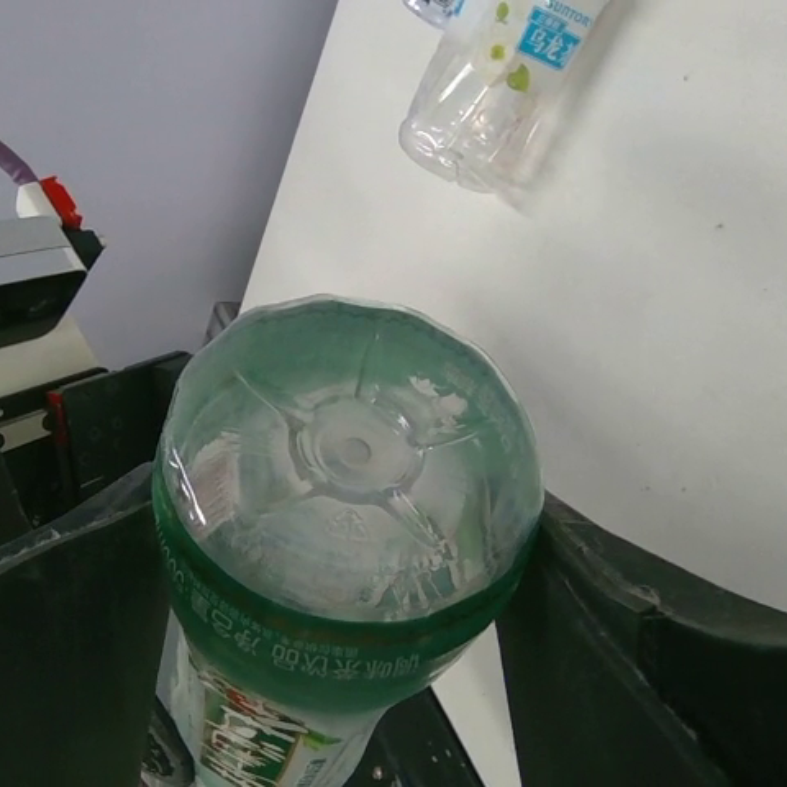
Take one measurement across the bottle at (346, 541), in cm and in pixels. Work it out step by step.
Physical span ≈ 5.5 cm
Endpoints: (161, 541), (532, 541)
Span in pixels = 532 - 161 = 371 px
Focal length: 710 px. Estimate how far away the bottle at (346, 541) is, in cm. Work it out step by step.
Depth = focal length · physical span / span in pixels = 710 · 5.5 / 371 = 10.5 cm
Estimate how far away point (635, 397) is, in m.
0.315
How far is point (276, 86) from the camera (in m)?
0.636
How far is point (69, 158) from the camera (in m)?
0.613
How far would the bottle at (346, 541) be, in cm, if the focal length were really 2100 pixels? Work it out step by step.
Depth = focal length · physical span / span in pixels = 2100 · 5.5 / 371 = 31.1 cm
